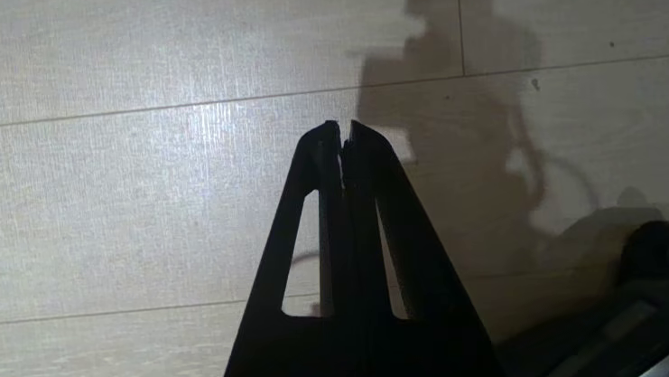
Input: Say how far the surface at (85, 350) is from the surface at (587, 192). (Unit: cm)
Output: About 51.3 cm.
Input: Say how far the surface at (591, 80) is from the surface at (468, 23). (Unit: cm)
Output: About 12.7 cm.
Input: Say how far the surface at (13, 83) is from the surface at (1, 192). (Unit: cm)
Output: About 10.5 cm.
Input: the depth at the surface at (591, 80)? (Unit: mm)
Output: 554 mm.
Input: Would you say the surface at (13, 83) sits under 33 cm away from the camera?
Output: Nope
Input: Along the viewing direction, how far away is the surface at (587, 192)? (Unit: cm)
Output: Approximately 57.4 cm.
